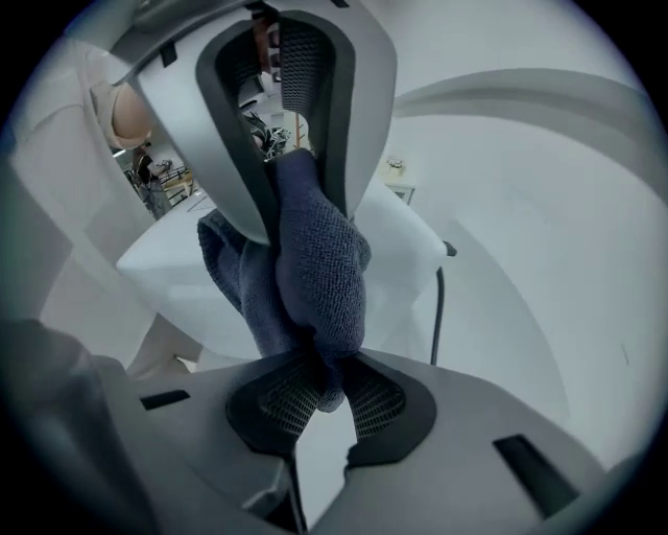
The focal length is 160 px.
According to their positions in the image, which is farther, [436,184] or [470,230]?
[436,184]

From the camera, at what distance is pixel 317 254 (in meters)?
0.063

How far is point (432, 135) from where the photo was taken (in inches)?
32.20

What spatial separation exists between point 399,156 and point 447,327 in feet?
5.669

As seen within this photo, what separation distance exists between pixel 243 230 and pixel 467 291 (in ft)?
1.949

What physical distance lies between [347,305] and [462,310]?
18.54 inches

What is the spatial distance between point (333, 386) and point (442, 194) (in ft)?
3.810

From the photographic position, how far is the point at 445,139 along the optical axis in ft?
2.341

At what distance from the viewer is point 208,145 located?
3.3cm

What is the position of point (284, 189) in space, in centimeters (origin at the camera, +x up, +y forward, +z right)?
(3.4, 6.1, -2.2)

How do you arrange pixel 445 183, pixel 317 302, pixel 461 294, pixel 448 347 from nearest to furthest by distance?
pixel 317 302, pixel 448 347, pixel 461 294, pixel 445 183

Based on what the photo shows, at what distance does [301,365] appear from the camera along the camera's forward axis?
8.2 cm

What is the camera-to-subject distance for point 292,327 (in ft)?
0.302

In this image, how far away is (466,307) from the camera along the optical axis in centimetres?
37.5

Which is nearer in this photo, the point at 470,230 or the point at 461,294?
the point at 461,294

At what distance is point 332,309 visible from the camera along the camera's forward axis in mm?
76

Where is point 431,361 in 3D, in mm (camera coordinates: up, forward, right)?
(-189, 269, 199)
